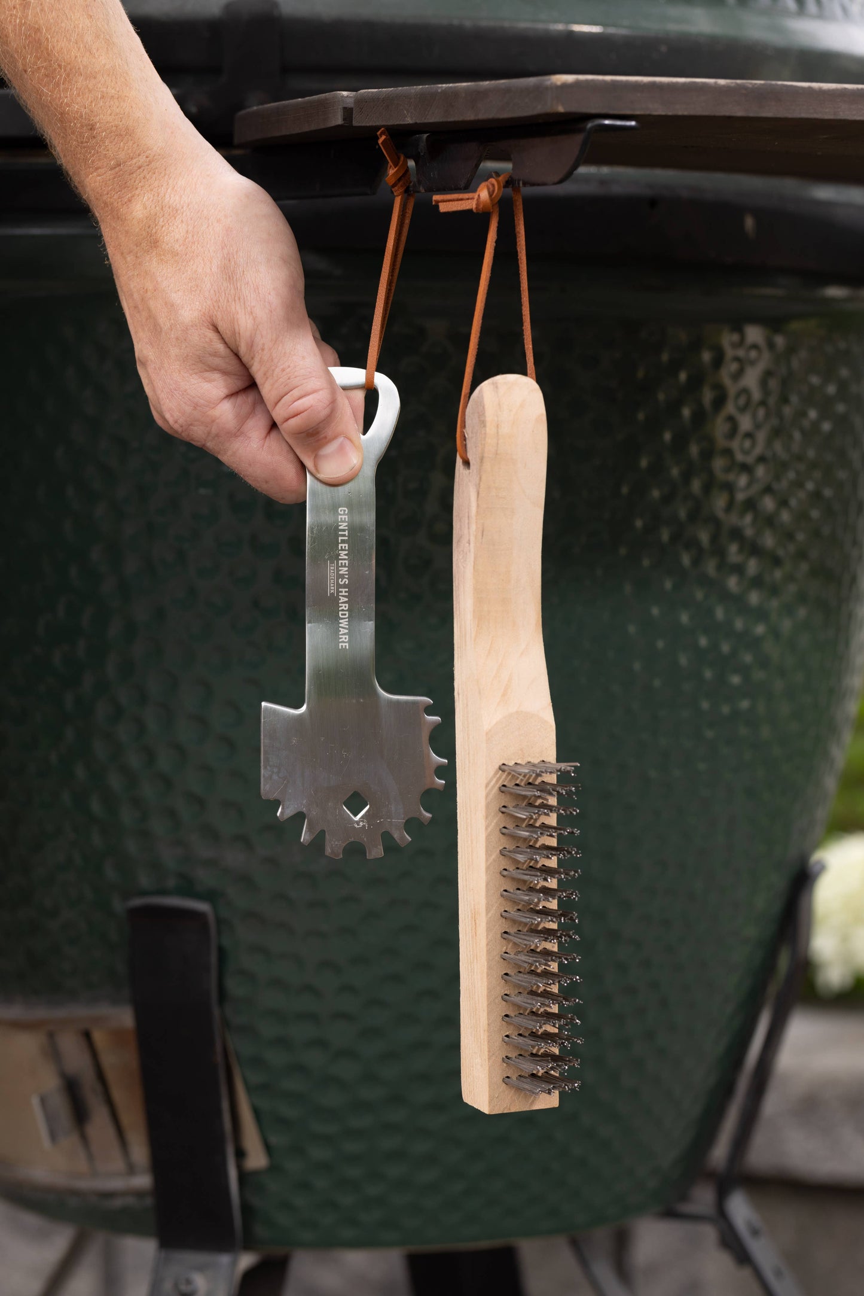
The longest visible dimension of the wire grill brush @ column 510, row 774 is 27.0 centimeters.
